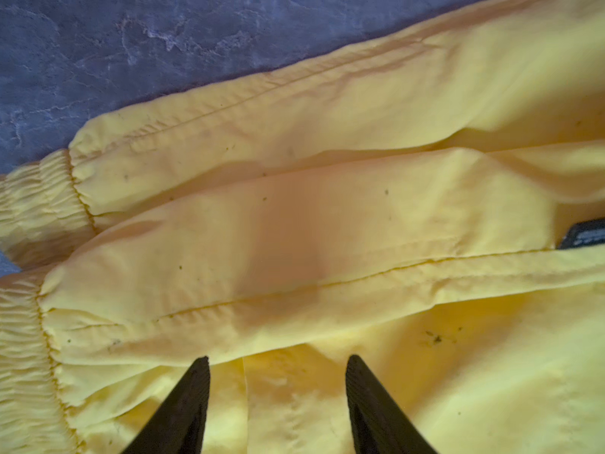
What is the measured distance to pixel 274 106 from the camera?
146mm

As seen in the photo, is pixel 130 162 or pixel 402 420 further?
pixel 130 162

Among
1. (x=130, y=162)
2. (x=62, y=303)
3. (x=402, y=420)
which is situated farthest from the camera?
(x=130, y=162)

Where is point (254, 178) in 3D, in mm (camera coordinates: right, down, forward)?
(-29, -27, 146)

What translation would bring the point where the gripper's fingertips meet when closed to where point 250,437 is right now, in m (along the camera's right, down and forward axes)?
(-0.021, 0.068, 0.057)

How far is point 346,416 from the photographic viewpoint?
152 millimetres

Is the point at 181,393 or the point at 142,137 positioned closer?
the point at 181,393

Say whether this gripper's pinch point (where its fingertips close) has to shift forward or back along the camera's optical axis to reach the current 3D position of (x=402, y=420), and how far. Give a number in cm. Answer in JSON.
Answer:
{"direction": "back", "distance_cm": 2.6}

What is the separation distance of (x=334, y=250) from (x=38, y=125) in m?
0.197

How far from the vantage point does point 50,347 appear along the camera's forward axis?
0.118 m

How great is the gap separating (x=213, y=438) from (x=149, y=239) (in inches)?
4.67

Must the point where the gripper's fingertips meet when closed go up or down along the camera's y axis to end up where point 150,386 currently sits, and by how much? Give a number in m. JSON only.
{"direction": "down", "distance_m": 0.035}

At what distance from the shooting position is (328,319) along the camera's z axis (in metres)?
0.137

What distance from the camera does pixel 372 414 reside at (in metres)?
0.073

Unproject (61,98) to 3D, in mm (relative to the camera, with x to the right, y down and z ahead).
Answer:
(-152, -75, 145)

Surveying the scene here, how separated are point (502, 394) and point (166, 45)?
26.7 centimetres

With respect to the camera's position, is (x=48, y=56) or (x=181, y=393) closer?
(x=181, y=393)

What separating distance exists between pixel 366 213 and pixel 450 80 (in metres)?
0.078

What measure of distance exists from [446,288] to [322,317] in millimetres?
65

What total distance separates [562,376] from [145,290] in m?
0.222

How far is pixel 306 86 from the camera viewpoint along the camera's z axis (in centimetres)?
14.6

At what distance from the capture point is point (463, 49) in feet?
0.462

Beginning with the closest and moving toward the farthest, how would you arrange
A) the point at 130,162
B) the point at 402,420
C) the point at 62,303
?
the point at 402,420, the point at 62,303, the point at 130,162

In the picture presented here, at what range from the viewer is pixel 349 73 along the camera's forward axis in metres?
0.146

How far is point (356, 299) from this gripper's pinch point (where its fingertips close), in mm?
61

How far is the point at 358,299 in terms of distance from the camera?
139 mm

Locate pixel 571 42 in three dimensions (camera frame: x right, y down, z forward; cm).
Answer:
(13.4, -8.7, 14.2)
